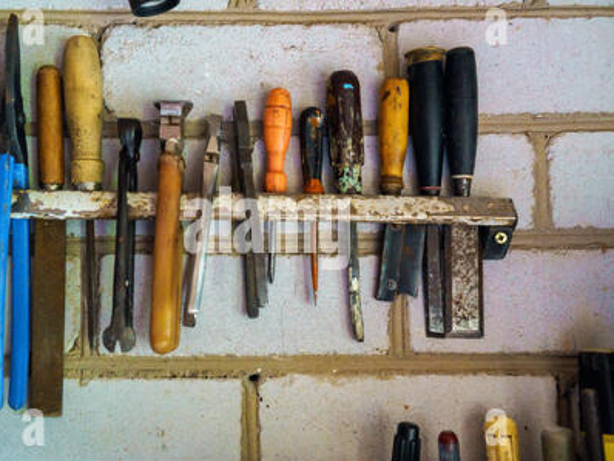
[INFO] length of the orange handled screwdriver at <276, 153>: 15 cm
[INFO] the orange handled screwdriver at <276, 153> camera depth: 61 cm
